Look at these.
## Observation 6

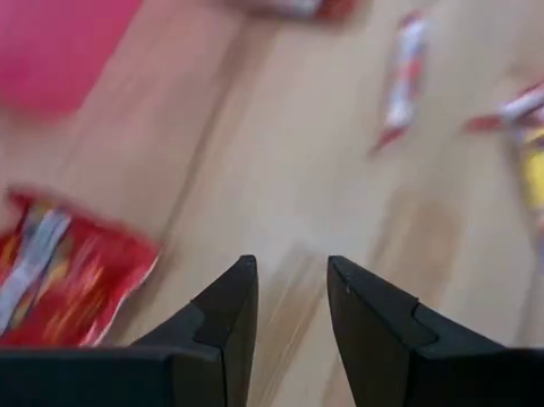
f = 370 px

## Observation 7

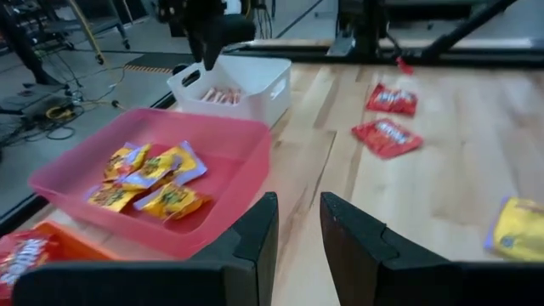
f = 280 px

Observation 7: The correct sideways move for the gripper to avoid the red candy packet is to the right.
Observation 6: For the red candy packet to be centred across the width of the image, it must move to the right.
